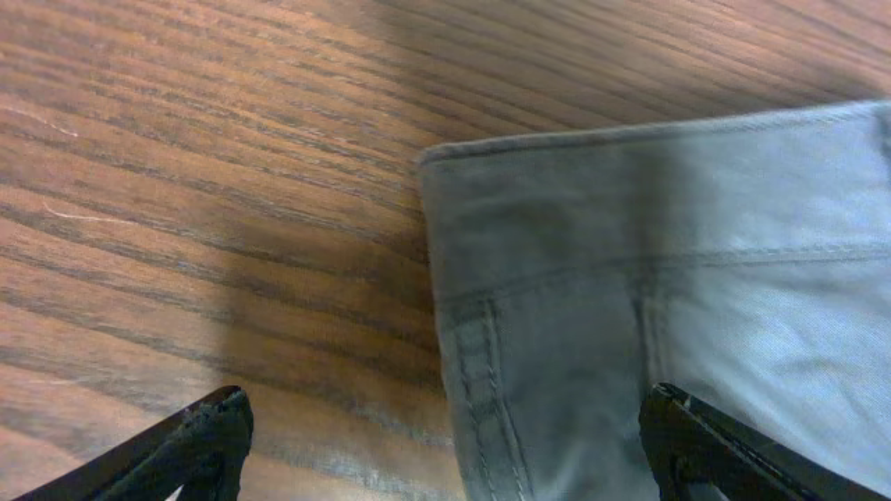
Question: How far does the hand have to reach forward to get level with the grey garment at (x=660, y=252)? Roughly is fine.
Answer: about 52 millimetres

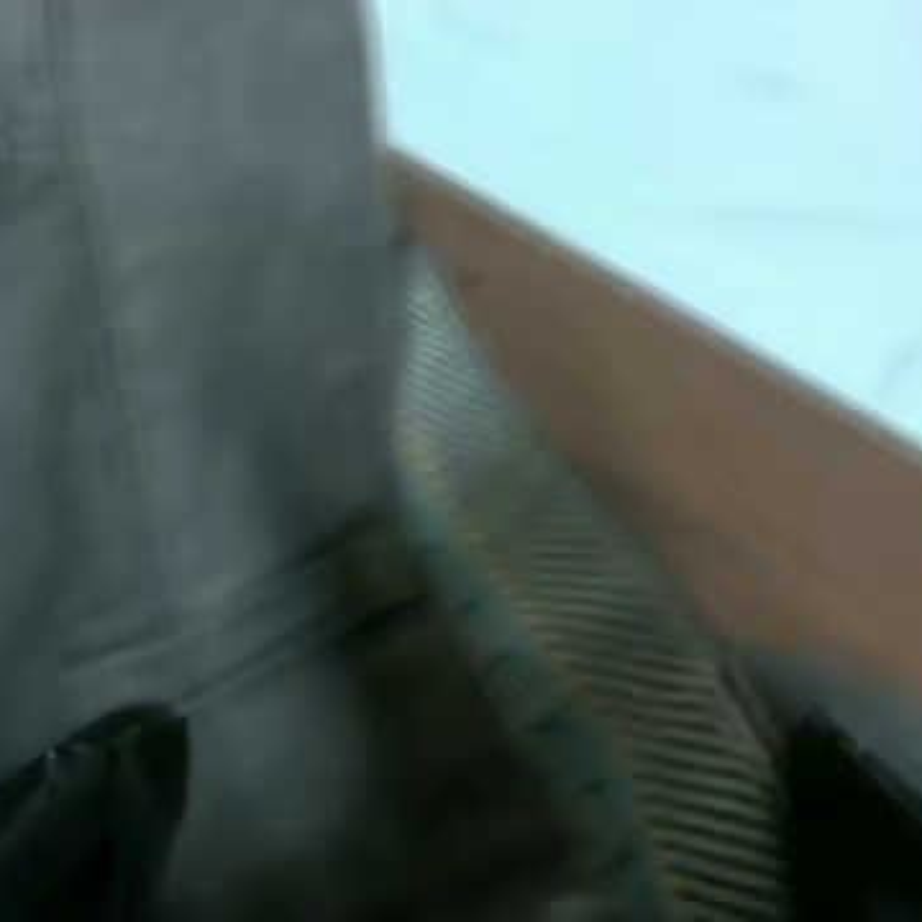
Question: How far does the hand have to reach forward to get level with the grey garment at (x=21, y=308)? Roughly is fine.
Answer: about 22 millimetres

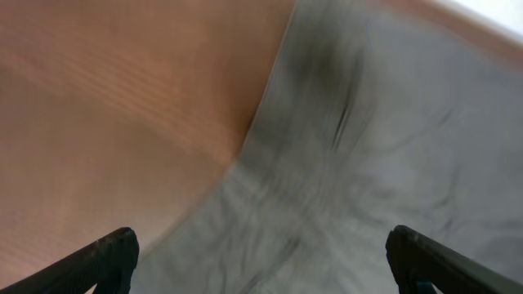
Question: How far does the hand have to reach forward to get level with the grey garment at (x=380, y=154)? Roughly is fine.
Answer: about 227 millimetres

